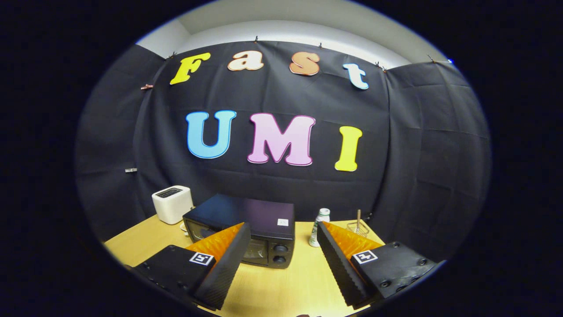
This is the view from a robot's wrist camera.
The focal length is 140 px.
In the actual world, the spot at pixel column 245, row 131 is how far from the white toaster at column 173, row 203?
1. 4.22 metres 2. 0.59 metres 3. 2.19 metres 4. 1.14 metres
2.
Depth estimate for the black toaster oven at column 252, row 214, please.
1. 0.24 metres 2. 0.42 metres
2.
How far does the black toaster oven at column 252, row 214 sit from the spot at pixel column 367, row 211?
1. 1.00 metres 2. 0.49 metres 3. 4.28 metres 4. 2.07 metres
1.
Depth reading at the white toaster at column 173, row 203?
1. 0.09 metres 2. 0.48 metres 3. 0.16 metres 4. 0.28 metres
2.
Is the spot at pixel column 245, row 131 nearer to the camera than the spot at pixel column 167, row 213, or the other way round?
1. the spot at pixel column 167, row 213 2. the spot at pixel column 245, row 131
1.
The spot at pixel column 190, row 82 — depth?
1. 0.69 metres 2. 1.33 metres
1.
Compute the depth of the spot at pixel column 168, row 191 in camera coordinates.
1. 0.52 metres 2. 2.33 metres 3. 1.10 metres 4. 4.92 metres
1.
